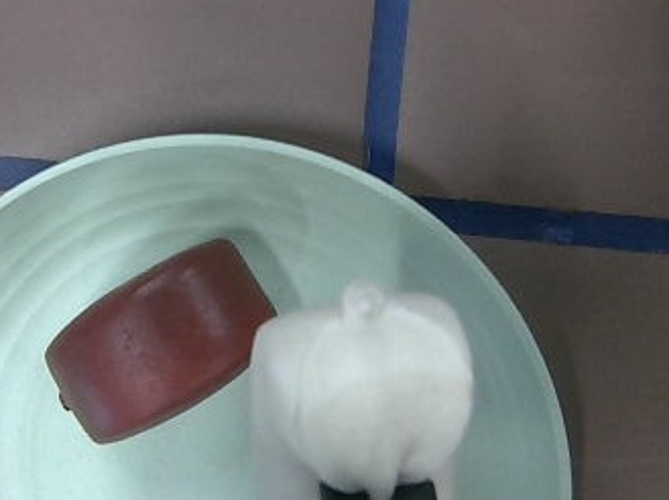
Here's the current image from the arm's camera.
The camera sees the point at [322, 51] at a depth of 271mm.
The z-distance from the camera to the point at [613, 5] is 265mm.
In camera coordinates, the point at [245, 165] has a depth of 256mm.
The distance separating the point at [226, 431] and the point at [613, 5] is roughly 166mm.
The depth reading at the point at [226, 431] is 282mm.
